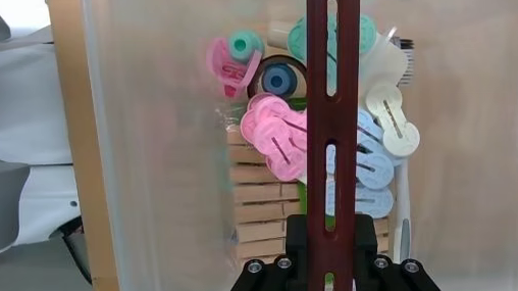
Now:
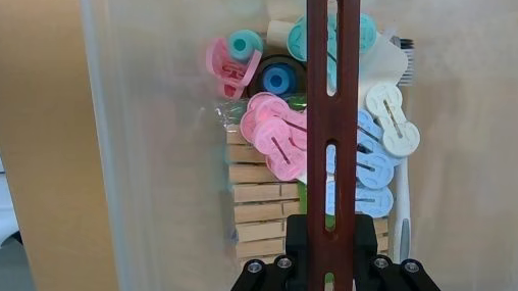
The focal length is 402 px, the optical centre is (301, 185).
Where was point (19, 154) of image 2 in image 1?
[85, 137]
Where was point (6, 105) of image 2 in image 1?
[78, 99]
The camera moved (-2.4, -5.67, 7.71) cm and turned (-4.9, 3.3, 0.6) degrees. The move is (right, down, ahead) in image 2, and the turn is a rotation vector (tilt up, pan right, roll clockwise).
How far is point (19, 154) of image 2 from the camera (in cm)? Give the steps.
In image 1: (85, 137)
Lens distortion: small
Without the rotation = (85, 137) rotated by (4.9, -3.3, -0.6) degrees = (50, 102)
Parallax in y = 102 - 154 = -52 px
Pixels from centre = 102 - 185 = -83 px
Depth = (focal length × move down - pixels from centre × move ahead) / parallax = (402 × (-5.67) - (-83) × 7.71) / (-52) = (-2279.34 - (-639.93)) / (-52) = -1639.41 / (-52) = 31.5 cm
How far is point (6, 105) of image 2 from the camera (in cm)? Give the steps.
In image 1: (78, 99)
Lens distortion: small
Without the rotation = (78, 99) rotated by (4.9, -3.3, -0.6) degrees = (40, 61)
Parallax in y = 61 - 105 = -44 px
Pixels from centre = 61 - 185 = -124 px
Depth = (focal length × move down - pixels from centre × move ahead) / parallax = (402 × (-5.67) - (-124) × 7.71) / (-44) = (-2279.34 - (-956.04)) / (-44) = -1323.3 / (-44) = 30.1 cm
